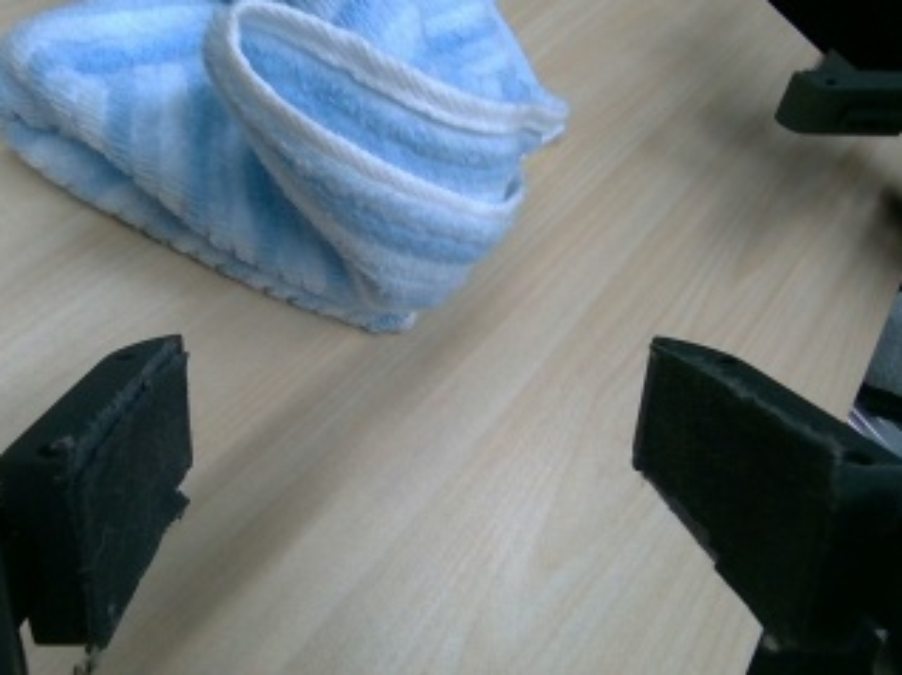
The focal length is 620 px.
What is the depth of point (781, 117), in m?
0.230
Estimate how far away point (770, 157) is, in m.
0.294
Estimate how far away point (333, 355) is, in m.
0.178
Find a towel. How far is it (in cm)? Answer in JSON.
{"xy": [299, 134], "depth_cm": 11.5}
